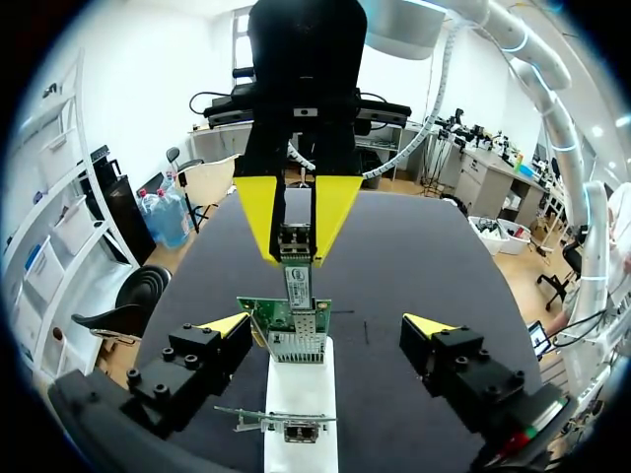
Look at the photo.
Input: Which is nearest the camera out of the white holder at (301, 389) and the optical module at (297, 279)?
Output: The optical module
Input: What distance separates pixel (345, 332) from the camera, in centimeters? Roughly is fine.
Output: 26 centimeters
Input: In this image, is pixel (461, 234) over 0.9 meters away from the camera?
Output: No
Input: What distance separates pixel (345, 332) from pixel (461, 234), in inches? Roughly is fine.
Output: 16 inches
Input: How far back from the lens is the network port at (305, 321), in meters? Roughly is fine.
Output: 0.14 meters
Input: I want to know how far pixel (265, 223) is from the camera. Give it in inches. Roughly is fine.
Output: 4 inches
